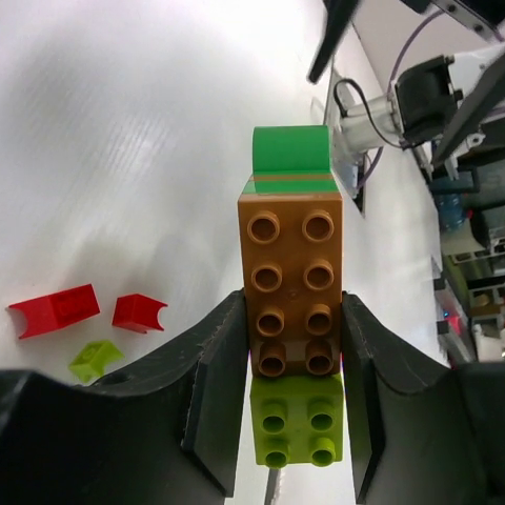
> Suppose a haze effect is added that grows stronger toward the bottom of the picture; which of the yellow-green brick at (296,419) or the orange-brown brick at (289,274) looks hazier?
(A) the orange-brown brick
(B) the yellow-green brick
(B)
> After turning the picture upside down, would the orange-brown brick at (289,274) end up nearer the top edge than the yellow-green brick at (296,419)?
(A) no
(B) yes
(A)
